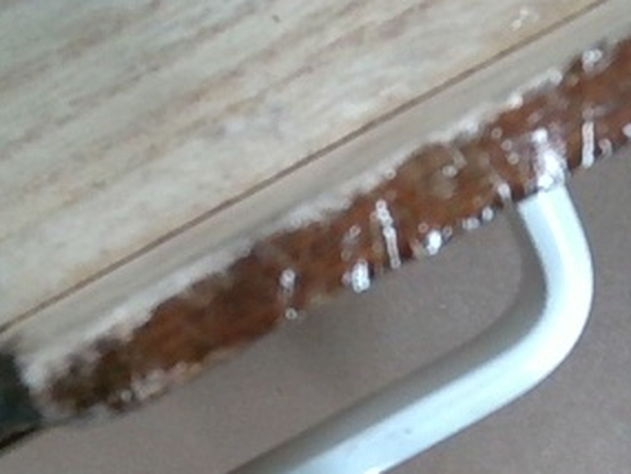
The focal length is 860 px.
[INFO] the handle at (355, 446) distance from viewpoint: 12.7 centimeters
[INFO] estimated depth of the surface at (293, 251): 11.2 centimeters
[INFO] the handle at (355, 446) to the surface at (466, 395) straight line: 1.9 centimeters
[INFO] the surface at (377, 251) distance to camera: 11.1 centimeters
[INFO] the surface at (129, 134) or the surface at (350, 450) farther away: The surface at (129, 134)
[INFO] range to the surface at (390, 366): 27.2 centimeters
